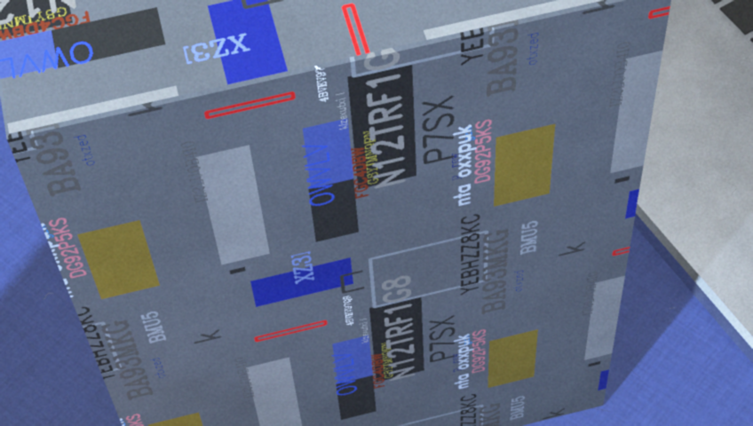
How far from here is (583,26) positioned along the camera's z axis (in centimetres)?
37.8

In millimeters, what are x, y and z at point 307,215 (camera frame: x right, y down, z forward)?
(-18, 1, 414)

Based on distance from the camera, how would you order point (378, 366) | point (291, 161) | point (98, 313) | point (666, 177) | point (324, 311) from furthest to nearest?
point (666, 177) > point (378, 366) > point (324, 311) > point (98, 313) > point (291, 161)

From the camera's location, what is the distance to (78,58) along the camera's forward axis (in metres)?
0.370

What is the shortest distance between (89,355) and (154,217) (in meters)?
0.192

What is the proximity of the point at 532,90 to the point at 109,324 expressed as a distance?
13.2cm

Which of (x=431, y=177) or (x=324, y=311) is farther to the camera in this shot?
(x=324, y=311)

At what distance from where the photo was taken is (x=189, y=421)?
0.490 meters

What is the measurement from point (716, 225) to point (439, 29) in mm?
243

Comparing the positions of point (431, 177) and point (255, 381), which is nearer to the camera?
point (431, 177)

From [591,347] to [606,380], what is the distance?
28mm

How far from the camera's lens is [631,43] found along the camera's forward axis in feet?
1.272

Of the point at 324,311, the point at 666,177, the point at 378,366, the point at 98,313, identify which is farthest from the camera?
the point at 666,177

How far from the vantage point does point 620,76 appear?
0.398m

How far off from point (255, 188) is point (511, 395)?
16.7 cm

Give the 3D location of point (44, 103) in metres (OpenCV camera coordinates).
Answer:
(-0.075, -0.025, 0.363)

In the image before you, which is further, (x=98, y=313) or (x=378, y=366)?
(x=378, y=366)

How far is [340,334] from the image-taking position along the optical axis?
46.9 cm

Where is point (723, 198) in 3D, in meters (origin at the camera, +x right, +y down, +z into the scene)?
(0.127, -0.005, 0.588)

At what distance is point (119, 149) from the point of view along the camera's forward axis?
372 millimetres

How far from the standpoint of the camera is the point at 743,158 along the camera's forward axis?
59.8 cm

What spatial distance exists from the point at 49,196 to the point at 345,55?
7.9 centimetres

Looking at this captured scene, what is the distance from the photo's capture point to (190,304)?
43.6 cm
